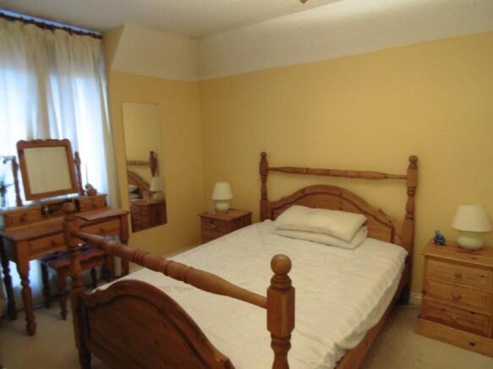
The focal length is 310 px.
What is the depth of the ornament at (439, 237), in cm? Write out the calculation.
Edge pixels: (439, 230), (439, 245)
Actual span ≈ 11.2 cm
Span in pixels = 245 − 230 = 15 px
Depth = focal length × actual span ÷ span in pixels = 310 × 11.2 ÷ 15 = 231.5 cm
